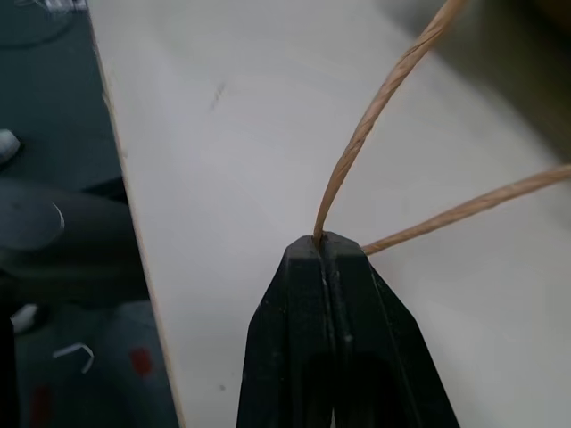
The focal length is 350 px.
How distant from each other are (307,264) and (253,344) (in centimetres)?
2.1

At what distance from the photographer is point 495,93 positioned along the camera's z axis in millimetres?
154

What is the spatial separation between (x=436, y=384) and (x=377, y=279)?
2.2 centimetres

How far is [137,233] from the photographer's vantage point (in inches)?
5.09

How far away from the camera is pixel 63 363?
0.825 meters

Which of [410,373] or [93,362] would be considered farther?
[93,362]

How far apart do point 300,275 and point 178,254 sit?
6.6 cm

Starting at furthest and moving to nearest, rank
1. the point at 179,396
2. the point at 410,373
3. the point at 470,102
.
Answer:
1. the point at 470,102
2. the point at 179,396
3. the point at 410,373

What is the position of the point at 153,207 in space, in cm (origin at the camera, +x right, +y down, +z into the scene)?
(-4.9, -0.2, 13.4)

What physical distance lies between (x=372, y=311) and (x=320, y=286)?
11 mm

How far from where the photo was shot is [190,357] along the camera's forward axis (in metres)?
0.108

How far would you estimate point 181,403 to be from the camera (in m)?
0.101

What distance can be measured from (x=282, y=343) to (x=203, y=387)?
55mm

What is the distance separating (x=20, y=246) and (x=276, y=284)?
24.4 centimetres

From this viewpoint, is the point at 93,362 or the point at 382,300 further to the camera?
the point at 93,362

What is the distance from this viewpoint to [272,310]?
0.067 metres

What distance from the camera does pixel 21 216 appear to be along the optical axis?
0.250 metres

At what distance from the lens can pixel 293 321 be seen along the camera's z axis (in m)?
0.064

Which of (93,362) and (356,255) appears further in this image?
(93,362)

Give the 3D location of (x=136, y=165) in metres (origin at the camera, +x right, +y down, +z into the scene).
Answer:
(-0.060, -0.020, 0.143)

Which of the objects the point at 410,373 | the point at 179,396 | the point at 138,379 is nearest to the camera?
the point at 410,373

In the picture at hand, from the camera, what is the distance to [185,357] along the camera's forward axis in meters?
0.108

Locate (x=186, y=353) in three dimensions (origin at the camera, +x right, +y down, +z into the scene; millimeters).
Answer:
(-30, 43, 108)
